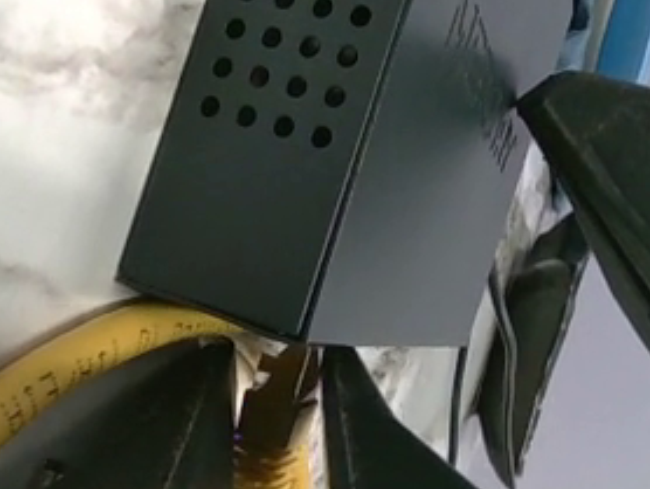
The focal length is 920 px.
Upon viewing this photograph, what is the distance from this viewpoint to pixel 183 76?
113mm

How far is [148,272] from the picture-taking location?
0.11 m

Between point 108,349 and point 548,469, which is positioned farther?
point 548,469

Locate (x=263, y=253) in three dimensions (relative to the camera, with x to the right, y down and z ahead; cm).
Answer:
(-0.7, 0.1, 10.8)

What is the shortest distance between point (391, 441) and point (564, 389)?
71.4 centimetres

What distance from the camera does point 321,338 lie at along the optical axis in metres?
0.11

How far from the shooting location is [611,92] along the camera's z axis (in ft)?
0.65

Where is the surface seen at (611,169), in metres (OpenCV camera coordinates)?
(0.062, -0.016, 0.198)

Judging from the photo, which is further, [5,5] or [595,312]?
[595,312]

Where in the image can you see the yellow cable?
[15,412]

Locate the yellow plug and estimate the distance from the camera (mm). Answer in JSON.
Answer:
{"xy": [265, 469], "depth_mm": 142}

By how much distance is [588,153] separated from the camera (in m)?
0.20

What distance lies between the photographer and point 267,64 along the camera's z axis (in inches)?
4.33

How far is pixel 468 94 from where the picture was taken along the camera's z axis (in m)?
0.15

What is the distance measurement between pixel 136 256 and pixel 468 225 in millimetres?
96

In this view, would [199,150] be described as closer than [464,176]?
Yes

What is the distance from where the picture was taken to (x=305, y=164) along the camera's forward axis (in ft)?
0.35

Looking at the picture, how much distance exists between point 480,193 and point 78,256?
0.353ft

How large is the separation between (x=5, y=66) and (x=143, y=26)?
0.074 feet
